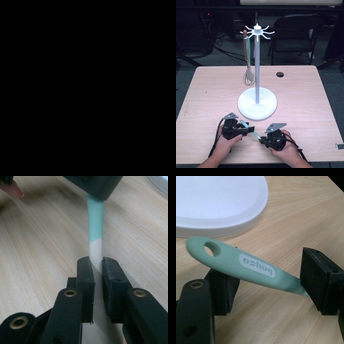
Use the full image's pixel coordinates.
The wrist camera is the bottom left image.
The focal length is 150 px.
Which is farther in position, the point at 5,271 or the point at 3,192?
the point at 3,192

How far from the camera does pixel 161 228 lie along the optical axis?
0.132 meters

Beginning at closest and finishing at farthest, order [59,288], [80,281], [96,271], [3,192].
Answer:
[80,281] < [96,271] < [59,288] < [3,192]

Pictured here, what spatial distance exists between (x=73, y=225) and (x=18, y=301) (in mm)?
84

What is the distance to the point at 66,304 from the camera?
62 mm

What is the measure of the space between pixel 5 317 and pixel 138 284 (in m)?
0.108

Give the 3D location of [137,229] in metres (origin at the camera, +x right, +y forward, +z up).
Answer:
(0.047, 0.135, 0.027)

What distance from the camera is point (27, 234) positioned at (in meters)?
0.155

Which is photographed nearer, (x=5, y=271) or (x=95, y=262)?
(x=95, y=262)

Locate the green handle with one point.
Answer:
(95,221)

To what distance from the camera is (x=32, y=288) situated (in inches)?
5.03

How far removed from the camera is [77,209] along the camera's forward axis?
15.8cm

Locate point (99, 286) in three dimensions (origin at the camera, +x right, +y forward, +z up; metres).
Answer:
(0.010, 0.093, -0.016)

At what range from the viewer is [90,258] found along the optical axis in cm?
9.9

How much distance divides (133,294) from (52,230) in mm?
109

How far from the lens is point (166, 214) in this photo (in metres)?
0.136

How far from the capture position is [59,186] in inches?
7.04

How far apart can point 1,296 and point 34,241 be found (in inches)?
2.29
